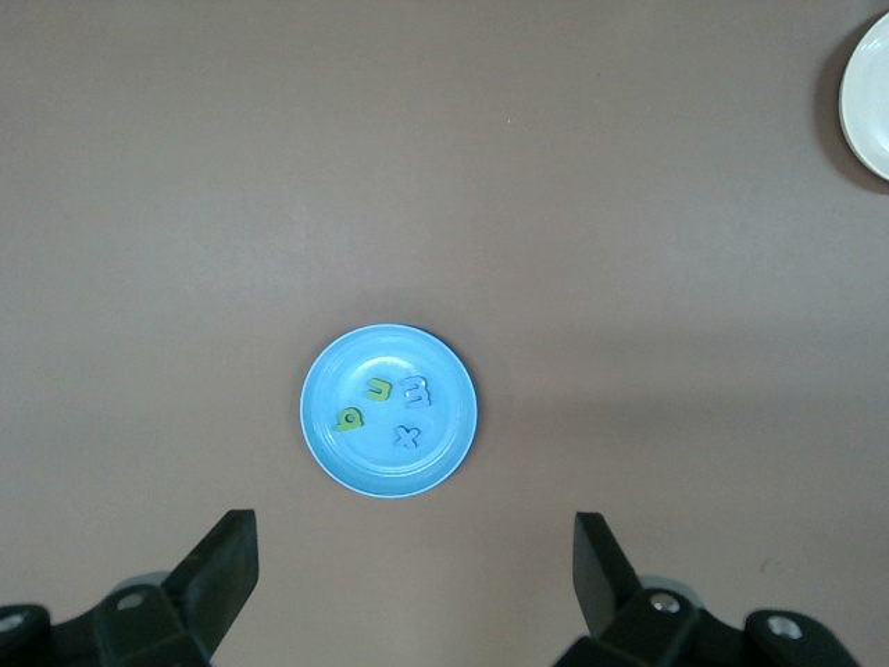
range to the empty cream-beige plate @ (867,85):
57.0 cm.
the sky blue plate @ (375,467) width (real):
20.1 cm.
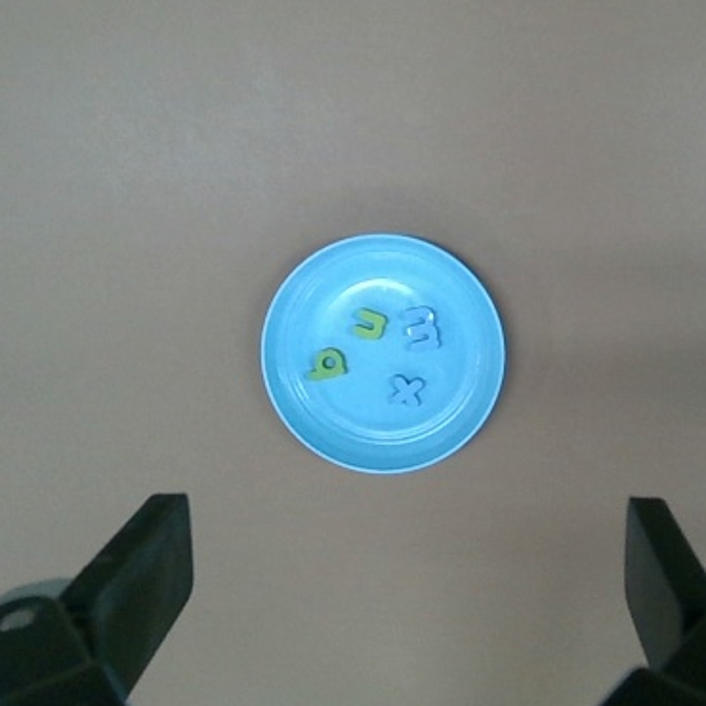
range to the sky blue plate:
61.0 cm.
